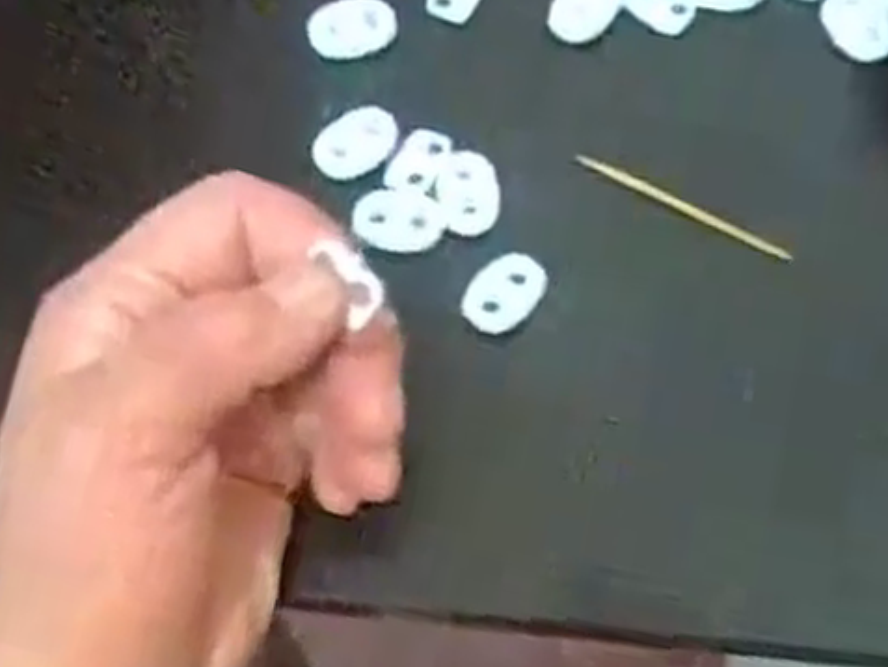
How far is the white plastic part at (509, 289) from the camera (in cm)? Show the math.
Opposite edges: (532, 257), (474, 329)
Physical size: about 2.3 cm
Size in the image = sqrt((532 - 474)^2 + (329 - 257)^2) = 92 px
Focal length: about 1380 px
Distance = focal length * physical size / size in the image = 1380 * 2.3 / 92 = 34.5 cm
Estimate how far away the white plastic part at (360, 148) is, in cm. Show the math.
Opposite edges: (312, 144), (396, 144)
Physical size: about 2.2 cm
Size in the image = 396 - 312 = 84 px
Distance = focal length * physical size / size in the image = 1380 * 2.2 / 84 = 36.1 cm
